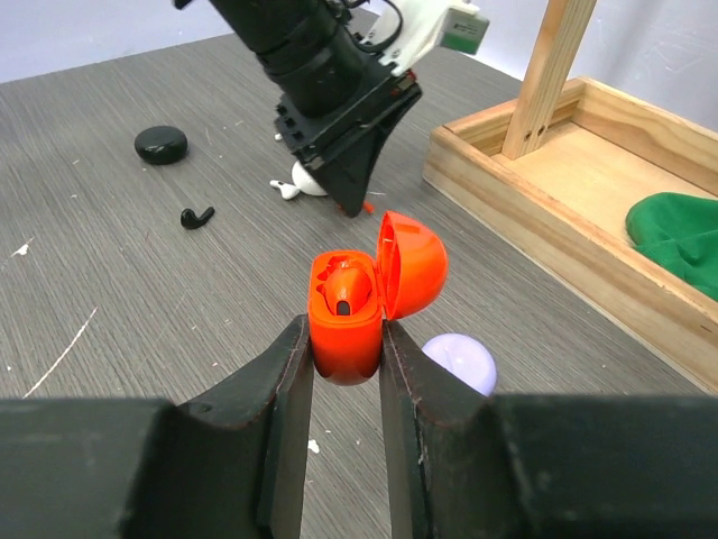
- deeper of the point at [74, 284] and the point at [383, 228]: point at [74, 284]
- extra depth of the point at [192, 32] over the point at [165, 357] (inches): 14.9
- farther from viewpoint the point at [405, 65] vs the point at [211, 180]: point at [211, 180]
- the point at [194, 350] depth from viewpoint (inches): 11.4
- spatial distance the point at [192, 32] to the point at [211, 180] (inches): 15.4
